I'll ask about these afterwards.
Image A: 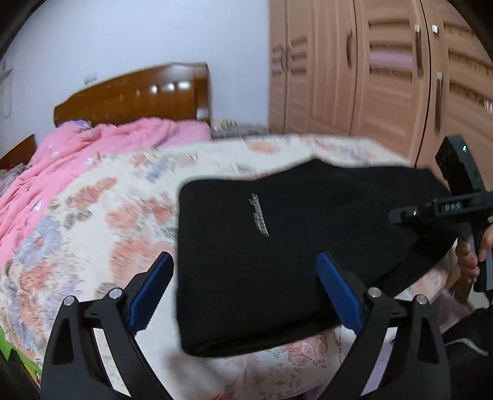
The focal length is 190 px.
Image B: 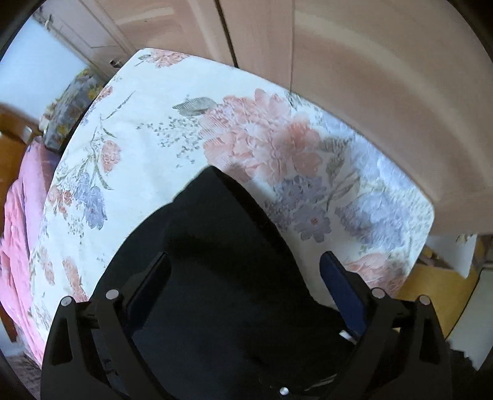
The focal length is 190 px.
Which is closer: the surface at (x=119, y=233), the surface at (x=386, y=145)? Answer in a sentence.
The surface at (x=386, y=145) is in front.
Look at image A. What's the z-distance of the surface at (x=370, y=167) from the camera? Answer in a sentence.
It's roughly 35.1 centimetres from the lens.
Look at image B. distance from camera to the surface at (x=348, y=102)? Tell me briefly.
Somewhere near 15.0 centimetres.
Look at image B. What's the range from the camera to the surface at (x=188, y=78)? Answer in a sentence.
I'd say 20.9 centimetres.
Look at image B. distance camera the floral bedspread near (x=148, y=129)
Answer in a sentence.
I'd say 20.8 centimetres.
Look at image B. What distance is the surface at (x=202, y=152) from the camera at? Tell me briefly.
19.2 centimetres or so.
